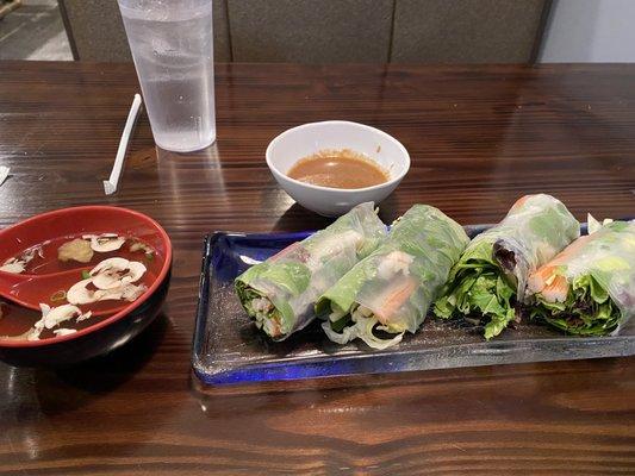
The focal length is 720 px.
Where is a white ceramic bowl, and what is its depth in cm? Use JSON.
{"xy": [336, 141], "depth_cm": 60.4}
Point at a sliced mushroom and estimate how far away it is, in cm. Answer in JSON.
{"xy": [117, 273], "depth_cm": 45.7}
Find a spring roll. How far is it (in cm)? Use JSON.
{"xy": [306, 271], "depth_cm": 46.5}
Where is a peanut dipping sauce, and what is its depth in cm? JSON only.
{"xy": [338, 170], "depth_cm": 58.0}
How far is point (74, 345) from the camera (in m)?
0.394
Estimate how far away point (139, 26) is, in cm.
58.6
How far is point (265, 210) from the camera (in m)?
0.575
